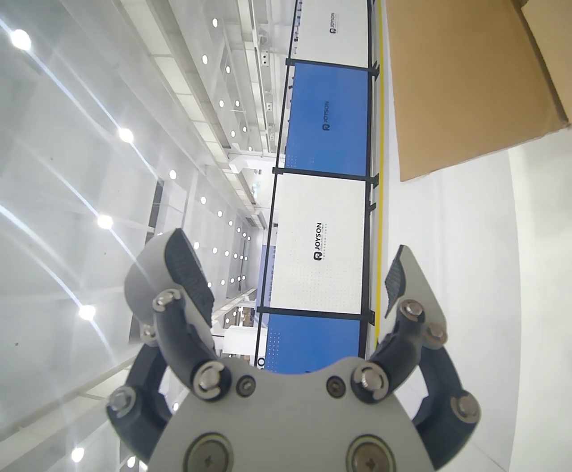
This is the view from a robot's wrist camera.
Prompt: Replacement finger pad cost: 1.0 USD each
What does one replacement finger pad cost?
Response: One replacement finger pad costs 1.0 USD.

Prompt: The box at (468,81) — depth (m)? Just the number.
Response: 0.17

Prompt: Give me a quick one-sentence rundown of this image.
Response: A two-finger gripper is in a bright white indoor space with ceiling lights, a row of blue and white JOYSON panels, and brown cardboard at the upper right.

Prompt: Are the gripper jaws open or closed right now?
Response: Open

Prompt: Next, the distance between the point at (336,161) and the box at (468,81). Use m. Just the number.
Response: 2.36

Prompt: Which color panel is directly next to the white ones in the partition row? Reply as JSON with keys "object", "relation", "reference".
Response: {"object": "blue panel", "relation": "next to", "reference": "white panel"}

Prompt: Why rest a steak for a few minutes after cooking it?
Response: Resting helps the meat hold on to its juices when you cut it.

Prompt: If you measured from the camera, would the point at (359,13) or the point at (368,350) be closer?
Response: point at (368,350)

